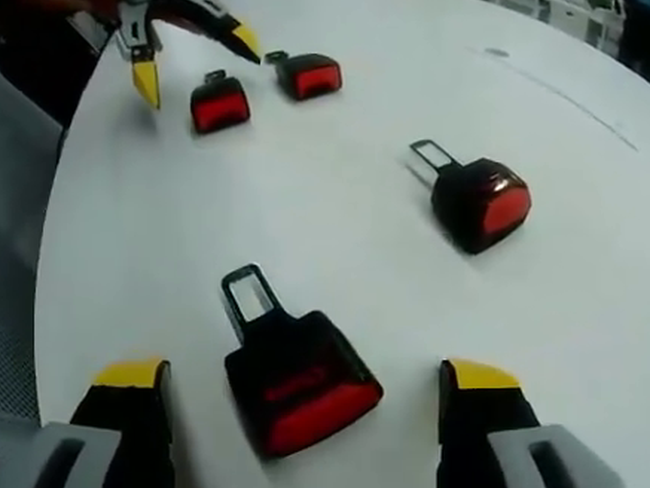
Given the spot at pixel 502,177 and the spot at pixel 131,241, return the one closer to the camera.
the spot at pixel 502,177
nearer the camera? the spot at pixel 335,237 or the spot at pixel 405,110
the spot at pixel 335,237
Guess how far the spot at pixel 268,223 is from the lens.
7.1 inches
